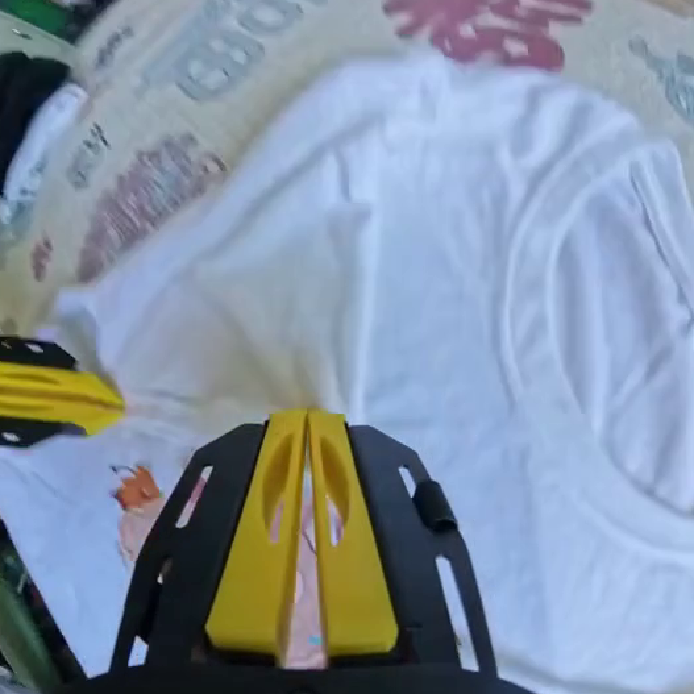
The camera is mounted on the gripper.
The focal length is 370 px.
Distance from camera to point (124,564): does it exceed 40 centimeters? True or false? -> false
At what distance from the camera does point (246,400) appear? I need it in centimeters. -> around 14.8 centimeters
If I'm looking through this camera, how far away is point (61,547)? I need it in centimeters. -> around 18.4 centimeters
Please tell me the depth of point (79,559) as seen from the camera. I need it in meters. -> around 0.176 meters
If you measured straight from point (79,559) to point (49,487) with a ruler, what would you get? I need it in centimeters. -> around 5.6 centimeters
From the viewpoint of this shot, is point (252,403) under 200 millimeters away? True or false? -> true
